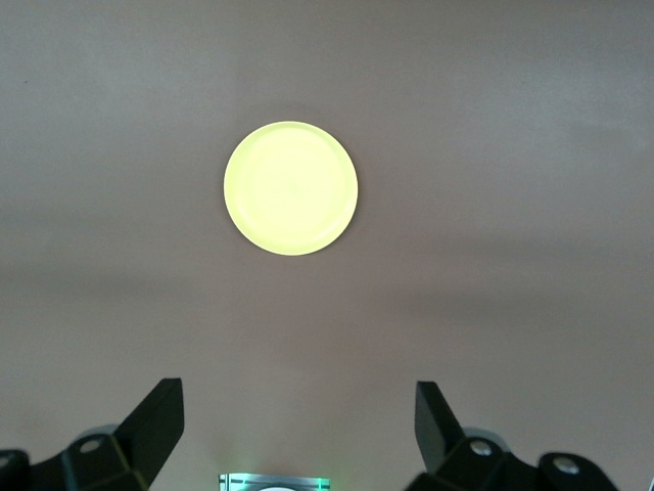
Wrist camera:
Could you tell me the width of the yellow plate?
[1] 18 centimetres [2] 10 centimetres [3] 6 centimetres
1
